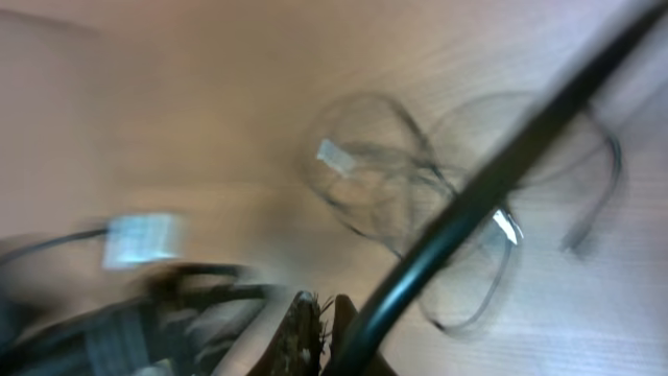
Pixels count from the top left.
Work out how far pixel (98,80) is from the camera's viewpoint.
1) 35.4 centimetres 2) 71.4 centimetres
2
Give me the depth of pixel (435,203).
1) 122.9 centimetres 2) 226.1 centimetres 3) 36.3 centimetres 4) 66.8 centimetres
3
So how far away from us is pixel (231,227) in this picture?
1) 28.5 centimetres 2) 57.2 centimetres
2
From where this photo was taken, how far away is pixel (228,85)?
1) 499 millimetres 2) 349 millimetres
1
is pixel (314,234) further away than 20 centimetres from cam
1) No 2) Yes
2
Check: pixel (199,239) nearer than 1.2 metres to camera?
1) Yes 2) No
1
